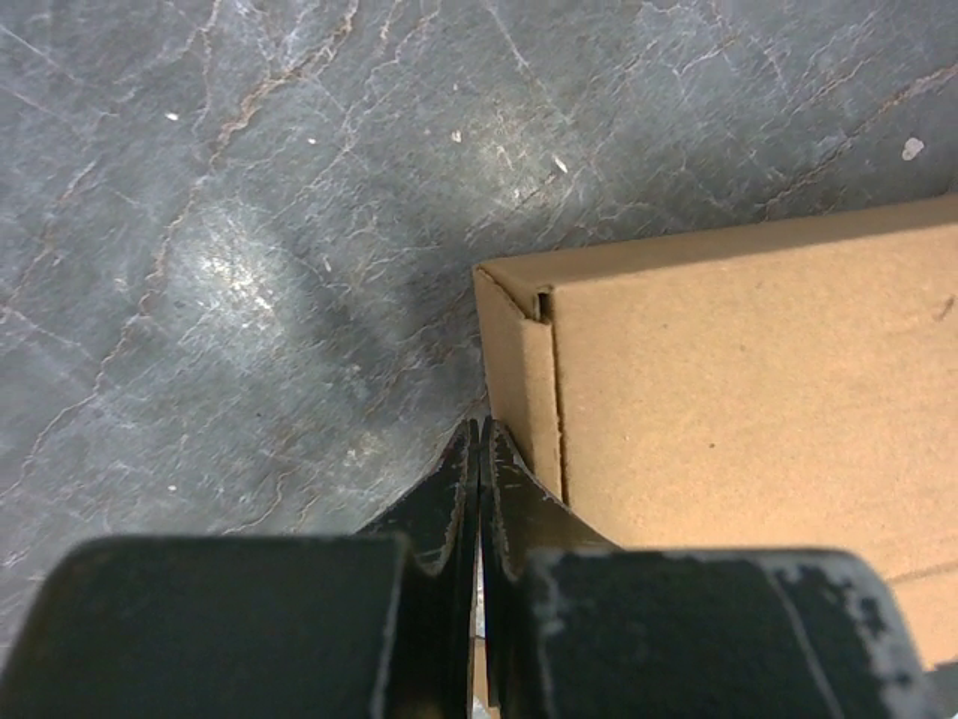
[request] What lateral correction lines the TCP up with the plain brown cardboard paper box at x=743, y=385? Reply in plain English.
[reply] The side-to-side move that centers the gripper on the plain brown cardboard paper box at x=743, y=385 is 2.2 inches to the right.
